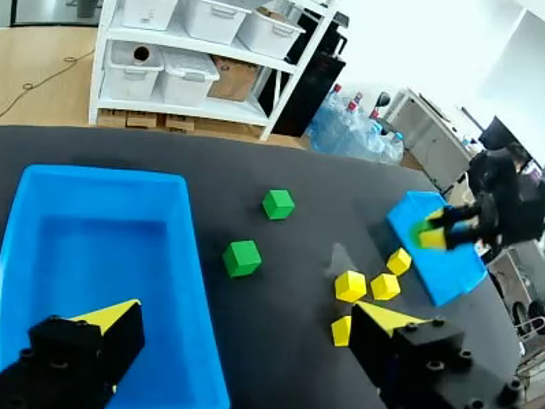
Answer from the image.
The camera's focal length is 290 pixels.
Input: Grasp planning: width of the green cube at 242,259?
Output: roughly 4.0 cm
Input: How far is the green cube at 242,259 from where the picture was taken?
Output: The green cube at 242,259 sits about 31.2 cm away.
